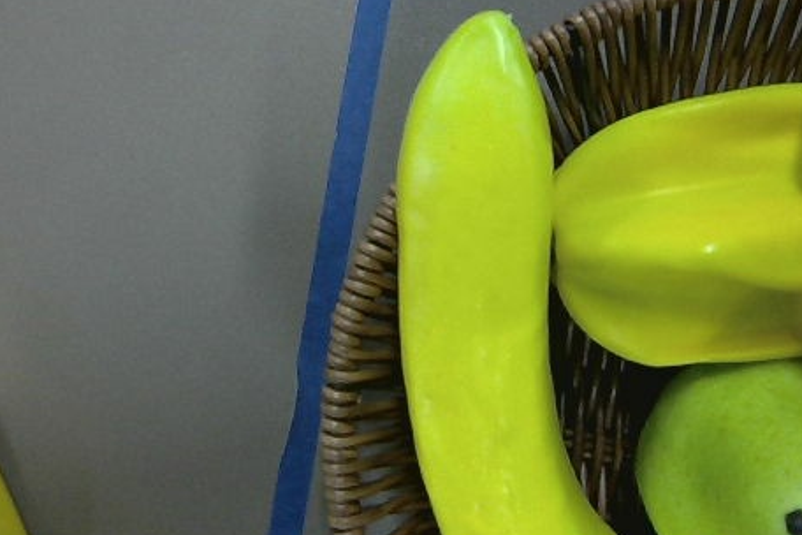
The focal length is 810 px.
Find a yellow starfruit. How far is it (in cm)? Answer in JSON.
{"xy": [707, 227], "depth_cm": 17.9}
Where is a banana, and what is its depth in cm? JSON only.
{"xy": [470, 321], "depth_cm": 18.0}
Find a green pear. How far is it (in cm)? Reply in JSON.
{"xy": [787, 470], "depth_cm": 16.4}
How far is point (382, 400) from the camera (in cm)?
21.5
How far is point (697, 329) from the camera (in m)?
0.183
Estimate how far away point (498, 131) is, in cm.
17.9
